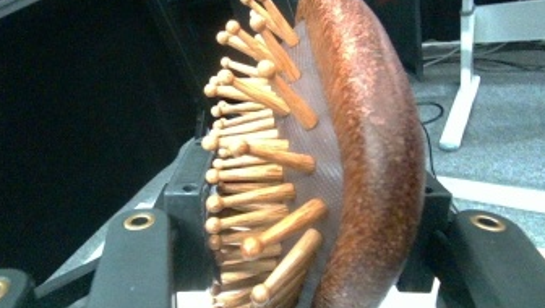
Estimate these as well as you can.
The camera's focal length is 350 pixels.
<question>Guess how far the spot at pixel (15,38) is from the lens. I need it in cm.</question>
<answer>98.2</answer>
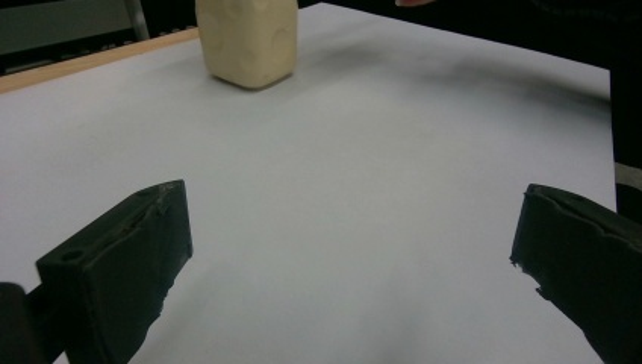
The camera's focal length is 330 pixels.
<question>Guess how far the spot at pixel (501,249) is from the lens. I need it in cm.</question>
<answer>20.6</answer>
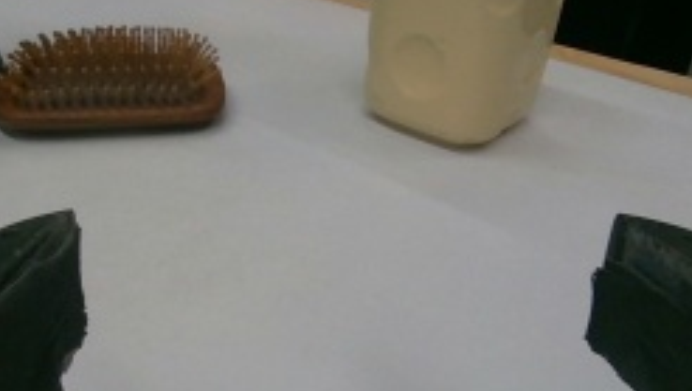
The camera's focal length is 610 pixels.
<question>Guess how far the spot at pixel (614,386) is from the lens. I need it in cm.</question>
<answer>20.8</answer>
